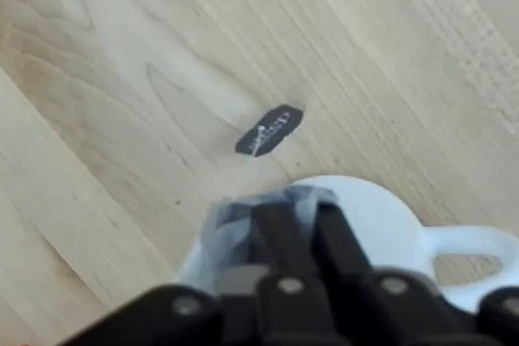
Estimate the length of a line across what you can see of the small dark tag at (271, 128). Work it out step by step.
Actual size ≈ 2.9 cm
Endpoints: (245, 155), (294, 107)
Size in the image = √((294 − 245)² + (155 − 107)²) = 69 px
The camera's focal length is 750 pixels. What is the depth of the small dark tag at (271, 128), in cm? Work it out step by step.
Distance from the camera = focal length × actual size / size in the image = 750 × 2.9 / 69 = 31.5 cm
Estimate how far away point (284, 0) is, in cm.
29.5
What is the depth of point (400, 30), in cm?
28.8
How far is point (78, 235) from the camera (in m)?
0.354
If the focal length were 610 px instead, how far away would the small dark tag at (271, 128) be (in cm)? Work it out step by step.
Distance from the camera = focal length × actual size / size in the image = 610 × 2.9 / 69 = 25.6 cm
